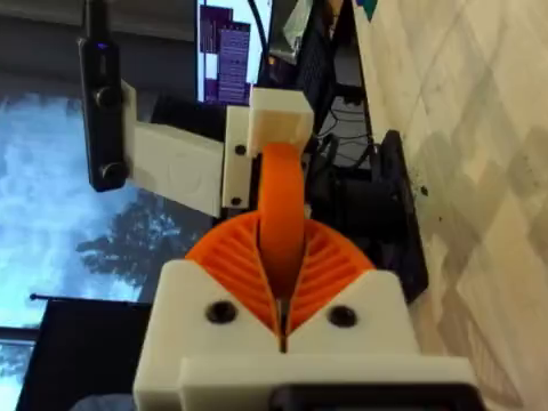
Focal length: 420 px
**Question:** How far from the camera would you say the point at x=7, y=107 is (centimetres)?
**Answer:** about 248.3 cm

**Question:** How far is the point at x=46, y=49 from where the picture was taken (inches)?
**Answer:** about 107.0 in

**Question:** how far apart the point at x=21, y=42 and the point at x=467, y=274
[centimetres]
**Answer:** about 318.0 cm

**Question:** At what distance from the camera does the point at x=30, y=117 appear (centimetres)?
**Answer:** about 249.1 cm

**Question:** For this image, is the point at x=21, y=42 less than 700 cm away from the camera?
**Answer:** yes

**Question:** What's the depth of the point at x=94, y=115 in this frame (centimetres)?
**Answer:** about 32.0 cm

